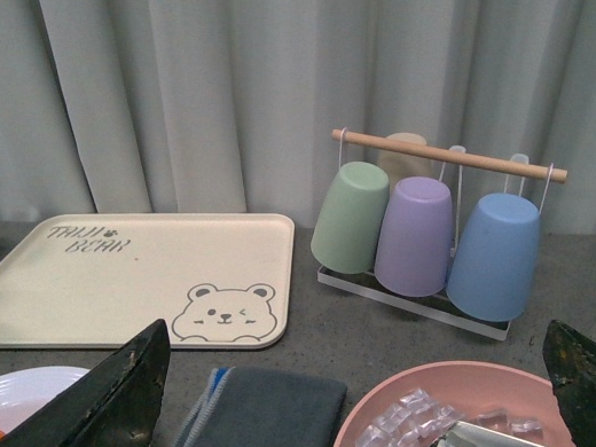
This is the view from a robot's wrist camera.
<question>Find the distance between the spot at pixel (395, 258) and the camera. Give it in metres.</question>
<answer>0.456 m</answer>
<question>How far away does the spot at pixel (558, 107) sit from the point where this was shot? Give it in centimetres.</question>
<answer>62.4 cm</answer>
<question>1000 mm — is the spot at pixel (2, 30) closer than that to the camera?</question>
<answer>yes</answer>
